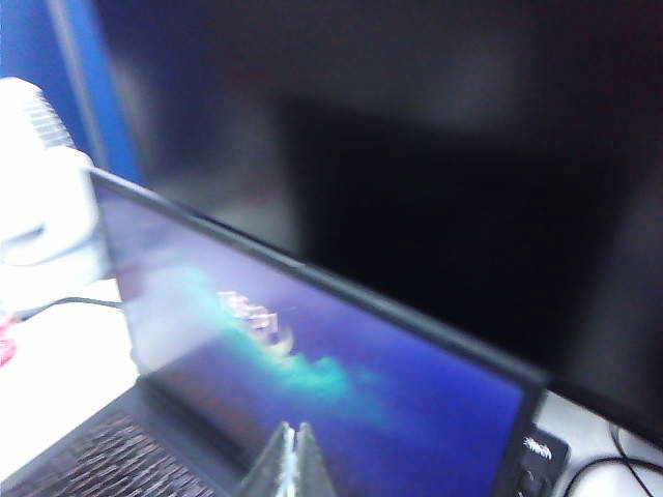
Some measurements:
true distance the surface at x=138, y=389 to the surface at x=409, y=273:
31.8 cm.
line length the surface at x=579, y=368 to the surface at x=222, y=51:
35.2 cm.
camera range to the surface at x=138, y=389:
49.5 cm.
depth at the surface at x=610, y=87:
22.5 cm.
the surface at x=409, y=273 range from camera:
37.6 cm.
range to the surface at x=579, y=368:
33.0 cm.
